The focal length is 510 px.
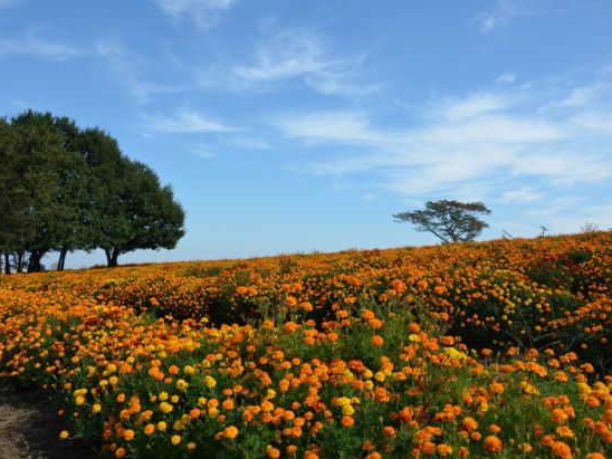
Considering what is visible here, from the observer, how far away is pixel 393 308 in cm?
564

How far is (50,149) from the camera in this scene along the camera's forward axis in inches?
1061

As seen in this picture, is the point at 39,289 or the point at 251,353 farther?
the point at 39,289

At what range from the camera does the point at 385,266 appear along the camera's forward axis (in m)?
11.8

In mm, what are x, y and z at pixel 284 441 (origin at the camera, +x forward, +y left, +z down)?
(3453, 148, 1445)

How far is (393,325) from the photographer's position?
183 inches

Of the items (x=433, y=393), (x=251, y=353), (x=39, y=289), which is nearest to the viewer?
(x=433, y=393)

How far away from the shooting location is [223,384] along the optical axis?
4.23 m

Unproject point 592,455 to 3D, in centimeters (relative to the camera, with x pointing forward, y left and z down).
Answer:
(260, -147, 116)

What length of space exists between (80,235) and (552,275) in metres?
31.1

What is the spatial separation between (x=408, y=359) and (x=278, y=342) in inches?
48.1

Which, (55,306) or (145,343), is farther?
(55,306)

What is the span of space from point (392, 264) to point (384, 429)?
8998 millimetres

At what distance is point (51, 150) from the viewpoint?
2696cm

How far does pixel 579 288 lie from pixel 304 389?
7.15 metres

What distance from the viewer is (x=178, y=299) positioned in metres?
11.1

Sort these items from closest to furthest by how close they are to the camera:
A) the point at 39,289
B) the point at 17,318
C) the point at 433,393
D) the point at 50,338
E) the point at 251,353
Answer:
the point at 433,393 → the point at 251,353 → the point at 50,338 → the point at 17,318 → the point at 39,289

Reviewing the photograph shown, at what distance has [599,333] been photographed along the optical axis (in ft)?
21.4

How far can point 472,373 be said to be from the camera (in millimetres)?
4083

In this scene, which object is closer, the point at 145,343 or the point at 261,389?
the point at 261,389

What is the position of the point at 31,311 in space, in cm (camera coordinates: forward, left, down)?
(908, 491, 146)

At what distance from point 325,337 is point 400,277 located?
4513mm

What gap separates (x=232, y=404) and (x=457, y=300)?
5293mm
